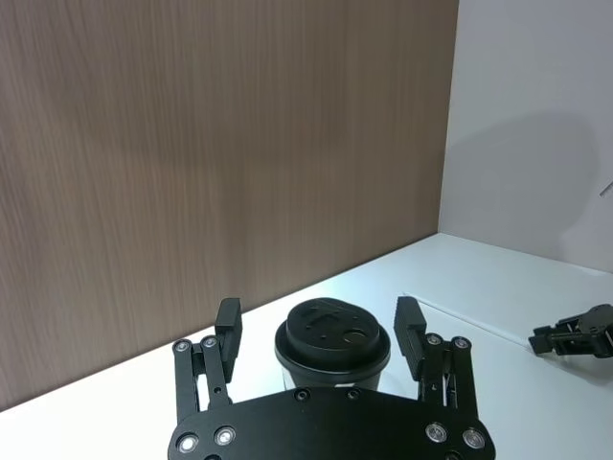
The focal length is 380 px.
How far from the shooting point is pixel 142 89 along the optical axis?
1.204 ft

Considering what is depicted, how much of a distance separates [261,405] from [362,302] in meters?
0.45

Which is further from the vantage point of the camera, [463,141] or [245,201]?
[463,141]

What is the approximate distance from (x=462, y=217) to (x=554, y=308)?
0.928 ft

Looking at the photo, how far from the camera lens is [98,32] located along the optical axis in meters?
0.33

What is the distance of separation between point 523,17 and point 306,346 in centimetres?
66.3

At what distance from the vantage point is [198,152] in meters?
0.42

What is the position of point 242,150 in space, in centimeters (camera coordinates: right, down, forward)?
(-7.6, -9.8, 45.8)

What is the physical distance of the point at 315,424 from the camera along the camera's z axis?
0.354ft

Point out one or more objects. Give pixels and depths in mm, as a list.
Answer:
- cup [330,343]: 271 mm

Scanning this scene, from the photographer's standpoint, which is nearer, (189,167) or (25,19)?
(25,19)

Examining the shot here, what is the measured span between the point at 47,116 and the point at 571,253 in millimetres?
787

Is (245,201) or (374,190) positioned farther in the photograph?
(374,190)

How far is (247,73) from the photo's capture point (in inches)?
17.13

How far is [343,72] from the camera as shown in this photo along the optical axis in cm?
53.3

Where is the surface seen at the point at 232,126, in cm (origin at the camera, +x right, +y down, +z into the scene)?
(-8.6, -12.3, 44.0)

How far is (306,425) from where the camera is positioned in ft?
0.35

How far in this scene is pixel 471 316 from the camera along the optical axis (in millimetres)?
516
